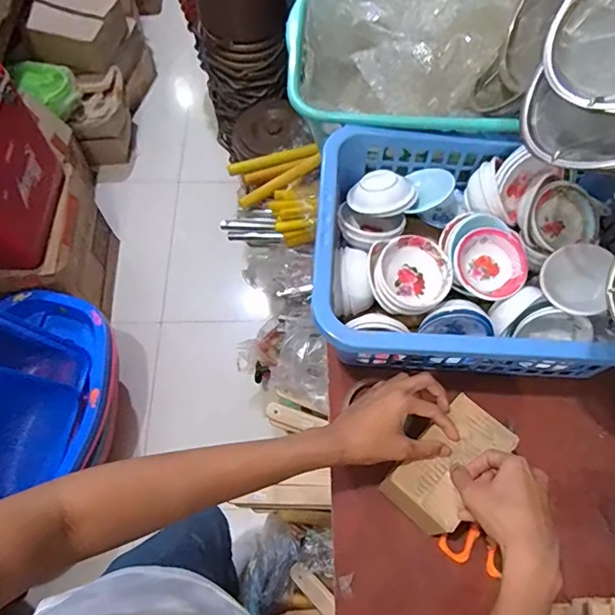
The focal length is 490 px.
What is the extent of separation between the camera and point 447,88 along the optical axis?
2.220 feet

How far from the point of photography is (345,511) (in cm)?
54.7

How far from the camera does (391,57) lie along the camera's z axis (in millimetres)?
670

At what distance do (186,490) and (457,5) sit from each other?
0.658 metres

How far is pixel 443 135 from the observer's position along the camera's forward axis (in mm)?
657

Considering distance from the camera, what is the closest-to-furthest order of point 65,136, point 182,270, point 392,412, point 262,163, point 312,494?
1. point 392,412
2. point 312,494
3. point 262,163
4. point 65,136
5. point 182,270

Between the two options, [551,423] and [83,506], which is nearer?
[83,506]

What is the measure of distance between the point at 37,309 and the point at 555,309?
4.179 ft

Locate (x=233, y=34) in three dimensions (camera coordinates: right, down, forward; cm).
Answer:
(-18.8, -69.9, 135.7)

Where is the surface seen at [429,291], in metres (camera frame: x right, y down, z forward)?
(0.150, -0.016, 0.589)

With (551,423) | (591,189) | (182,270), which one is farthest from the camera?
(182,270)

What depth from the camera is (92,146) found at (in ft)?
6.202

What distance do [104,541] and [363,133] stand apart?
550 millimetres

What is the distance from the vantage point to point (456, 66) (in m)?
0.666

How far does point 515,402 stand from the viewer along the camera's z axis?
24.11 inches

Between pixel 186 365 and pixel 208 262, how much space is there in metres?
0.909

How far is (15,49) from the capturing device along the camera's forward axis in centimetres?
176.6

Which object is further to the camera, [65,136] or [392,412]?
[65,136]

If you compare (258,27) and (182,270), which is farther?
(182,270)

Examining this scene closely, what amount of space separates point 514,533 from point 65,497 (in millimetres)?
357

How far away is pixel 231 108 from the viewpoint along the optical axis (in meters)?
1.490

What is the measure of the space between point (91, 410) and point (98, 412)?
0.018m

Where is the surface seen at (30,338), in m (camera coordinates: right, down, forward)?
(-0.671, 0.084, 1.221)
